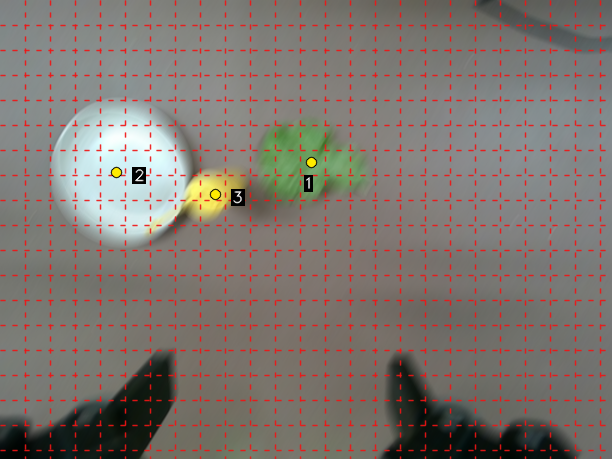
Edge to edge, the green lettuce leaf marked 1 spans 14.5 centimetres.
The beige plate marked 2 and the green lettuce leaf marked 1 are 29.5 centimetres apart.
